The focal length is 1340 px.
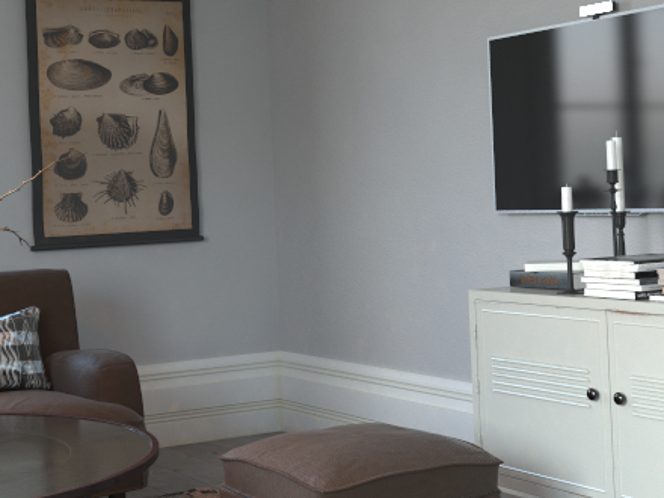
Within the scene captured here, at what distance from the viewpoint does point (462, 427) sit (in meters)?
4.91

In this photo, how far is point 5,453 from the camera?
3.12m

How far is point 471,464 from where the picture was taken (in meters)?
3.33

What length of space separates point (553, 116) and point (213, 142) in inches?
75.5

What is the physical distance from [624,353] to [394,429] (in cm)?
62

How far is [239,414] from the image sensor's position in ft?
19.4

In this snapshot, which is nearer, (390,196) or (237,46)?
(390,196)

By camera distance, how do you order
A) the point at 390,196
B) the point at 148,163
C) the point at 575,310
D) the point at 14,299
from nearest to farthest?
the point at 575,310, the point at 14,299, the point at 390,196, the point at 148,163

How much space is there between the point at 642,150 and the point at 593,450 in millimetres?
969

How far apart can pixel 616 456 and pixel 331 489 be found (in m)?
0.87

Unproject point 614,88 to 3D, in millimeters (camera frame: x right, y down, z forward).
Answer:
(860, -493, 4169)

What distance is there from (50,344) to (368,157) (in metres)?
1.49

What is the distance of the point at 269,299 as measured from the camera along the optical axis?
604 cm

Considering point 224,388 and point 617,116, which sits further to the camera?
point 224,388

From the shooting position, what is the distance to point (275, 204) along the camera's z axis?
6.04 meters

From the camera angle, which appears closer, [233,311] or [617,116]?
[617,116]

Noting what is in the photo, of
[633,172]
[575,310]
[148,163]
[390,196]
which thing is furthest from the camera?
[148,163]

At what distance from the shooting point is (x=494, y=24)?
15.4 ft

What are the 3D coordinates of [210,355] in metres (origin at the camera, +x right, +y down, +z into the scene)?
(-0.54, 0.47, 5.89)

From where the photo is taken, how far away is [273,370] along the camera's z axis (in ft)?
19.8

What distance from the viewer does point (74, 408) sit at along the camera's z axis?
4212 millimetres

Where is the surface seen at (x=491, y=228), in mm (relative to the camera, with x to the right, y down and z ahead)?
(555, -73, 4772)

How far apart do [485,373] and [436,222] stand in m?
1.12
